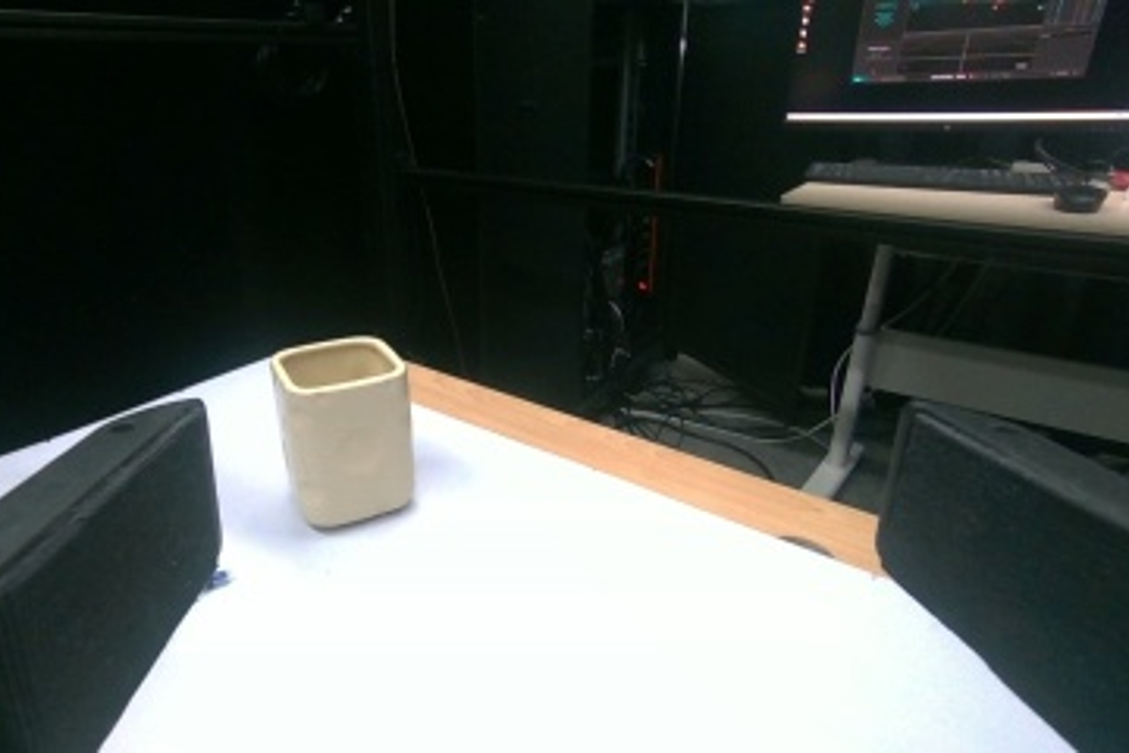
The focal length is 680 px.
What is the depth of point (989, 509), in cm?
6.8
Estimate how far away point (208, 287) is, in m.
1.427
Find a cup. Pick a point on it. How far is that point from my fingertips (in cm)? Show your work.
Where the fingertips would meet: pixel (524, 416), depth ≈ 11.2 cm
Cup: pixel (343, 428), depth ≈ 43.4 cm
Forward = object depth − fingertip depth = 43.4 − 11.2 = 32.2 cm
Right of the fingertips ≈ -8.9 cm
Down from the fingertips ≈ 2.7 cm
Straight-line distance = √(forward² + right² + down²) = √(32.2² + (-8.9)² + 2.7²) = 33.5 cm
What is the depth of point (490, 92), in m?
1.498
